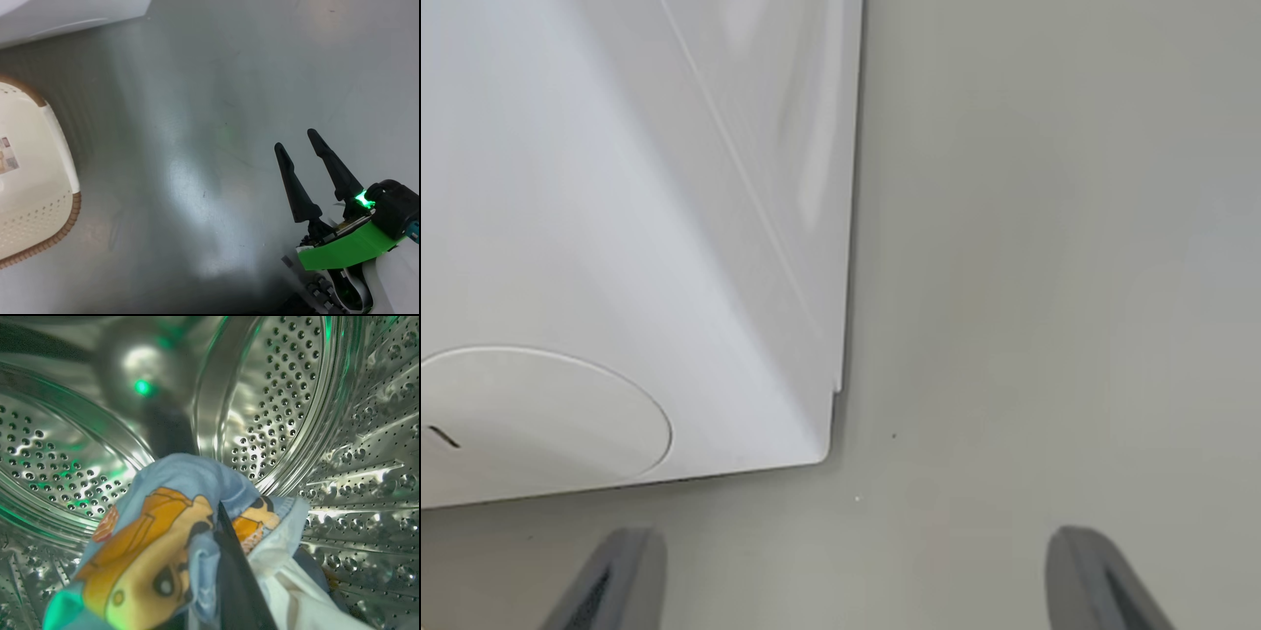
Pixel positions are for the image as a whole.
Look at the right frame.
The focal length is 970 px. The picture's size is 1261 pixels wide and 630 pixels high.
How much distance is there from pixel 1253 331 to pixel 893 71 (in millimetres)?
261

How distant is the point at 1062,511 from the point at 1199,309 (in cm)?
10.8

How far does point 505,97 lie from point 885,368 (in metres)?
0.233

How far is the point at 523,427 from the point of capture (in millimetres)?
385

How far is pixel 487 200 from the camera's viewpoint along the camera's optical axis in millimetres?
278

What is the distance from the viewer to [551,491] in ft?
1.412

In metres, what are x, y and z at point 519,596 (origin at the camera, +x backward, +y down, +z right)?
(-0.425, 0.127, -0.145)

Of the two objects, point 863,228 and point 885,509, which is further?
point 863,228

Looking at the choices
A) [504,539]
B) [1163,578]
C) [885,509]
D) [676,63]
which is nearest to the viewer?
[676,63]

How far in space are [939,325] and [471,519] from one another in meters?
0.245

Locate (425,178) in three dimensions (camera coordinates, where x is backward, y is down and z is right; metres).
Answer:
(-0.272, -0.038, -0.116)

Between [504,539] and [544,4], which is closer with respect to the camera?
[544,4]

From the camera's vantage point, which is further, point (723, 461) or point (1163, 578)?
point (723, 461)

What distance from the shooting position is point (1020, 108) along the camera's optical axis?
513 millimetres

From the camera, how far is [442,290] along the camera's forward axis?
31.2 cm

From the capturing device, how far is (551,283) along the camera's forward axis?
30.7 centimetres

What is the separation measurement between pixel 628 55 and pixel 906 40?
345mm

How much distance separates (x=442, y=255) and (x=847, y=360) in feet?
0.662

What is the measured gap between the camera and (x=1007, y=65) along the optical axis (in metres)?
0.537

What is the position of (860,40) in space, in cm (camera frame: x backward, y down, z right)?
(-58.9, -16.4, 1.3)

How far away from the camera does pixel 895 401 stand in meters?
0.428

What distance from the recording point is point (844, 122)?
503mm

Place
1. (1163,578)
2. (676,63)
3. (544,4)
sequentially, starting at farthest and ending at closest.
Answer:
(1163,578) → (676,63) → (544,4)
